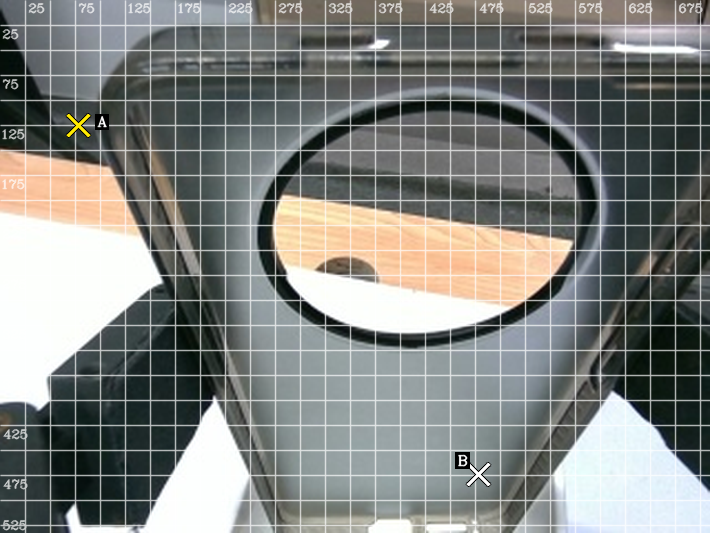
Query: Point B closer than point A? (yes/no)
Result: Yes
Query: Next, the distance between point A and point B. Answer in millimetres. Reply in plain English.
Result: Straight-line distance, point A to point B: 1718 millimetres.
